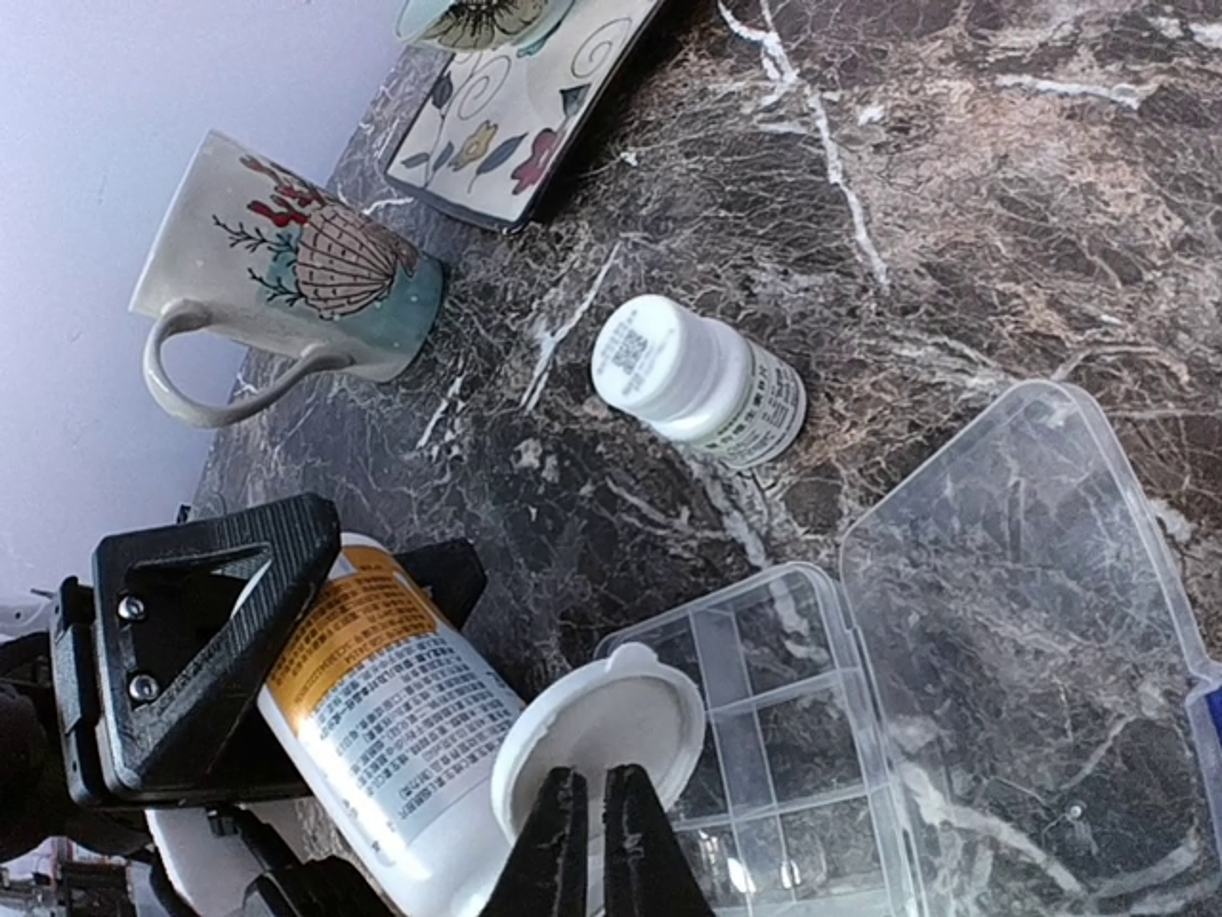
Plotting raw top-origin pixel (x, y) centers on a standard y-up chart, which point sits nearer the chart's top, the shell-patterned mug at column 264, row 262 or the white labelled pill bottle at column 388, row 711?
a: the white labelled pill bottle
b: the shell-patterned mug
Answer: a: the white labelled pill bottle
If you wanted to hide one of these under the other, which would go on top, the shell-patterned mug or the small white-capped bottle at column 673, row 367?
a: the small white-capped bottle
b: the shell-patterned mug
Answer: b: the shell-patterned mug
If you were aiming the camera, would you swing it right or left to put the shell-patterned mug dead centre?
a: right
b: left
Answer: b: left
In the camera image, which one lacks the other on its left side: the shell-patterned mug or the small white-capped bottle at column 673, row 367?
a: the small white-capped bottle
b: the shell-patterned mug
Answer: b: the shell-patterned mug
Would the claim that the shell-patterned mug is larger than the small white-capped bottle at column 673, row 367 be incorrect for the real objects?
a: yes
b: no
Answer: b: no
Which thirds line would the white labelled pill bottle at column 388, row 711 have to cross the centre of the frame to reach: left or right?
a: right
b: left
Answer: a: right
